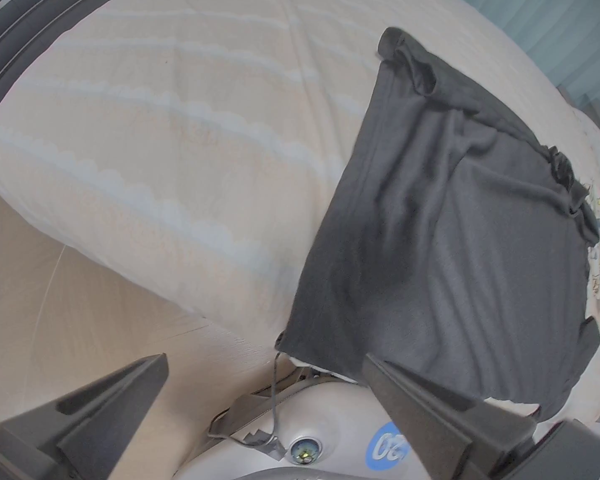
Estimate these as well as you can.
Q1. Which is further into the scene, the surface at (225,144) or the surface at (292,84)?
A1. The surface at (292,84)

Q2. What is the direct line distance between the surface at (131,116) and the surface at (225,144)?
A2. 8.6 cm

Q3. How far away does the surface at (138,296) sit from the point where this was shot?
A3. 48.2 cm

